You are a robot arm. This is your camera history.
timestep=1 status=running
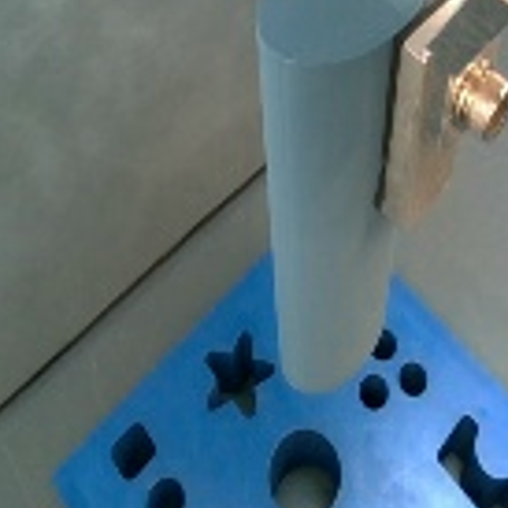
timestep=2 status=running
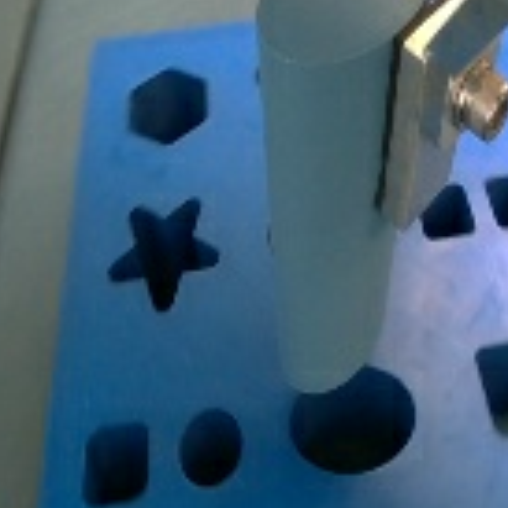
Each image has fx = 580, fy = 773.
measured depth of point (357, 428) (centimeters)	24.4
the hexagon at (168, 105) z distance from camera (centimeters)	32.2
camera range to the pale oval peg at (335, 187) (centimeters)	13.3
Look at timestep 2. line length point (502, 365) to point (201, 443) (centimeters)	12.0
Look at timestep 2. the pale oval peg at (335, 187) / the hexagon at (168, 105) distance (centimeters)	20.6
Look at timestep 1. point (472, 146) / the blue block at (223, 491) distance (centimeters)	31.8
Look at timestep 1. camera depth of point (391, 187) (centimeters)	13.1
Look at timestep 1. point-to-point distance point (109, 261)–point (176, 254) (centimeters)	5.3
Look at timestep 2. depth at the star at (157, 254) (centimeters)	27.8
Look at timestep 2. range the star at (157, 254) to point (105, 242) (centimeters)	2.8
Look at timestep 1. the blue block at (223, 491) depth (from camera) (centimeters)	34.6
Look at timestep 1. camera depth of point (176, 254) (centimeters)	48.3
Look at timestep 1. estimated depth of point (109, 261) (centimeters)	45.7
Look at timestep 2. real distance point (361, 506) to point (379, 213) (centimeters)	8.7
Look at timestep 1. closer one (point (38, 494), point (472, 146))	point (38, 494)
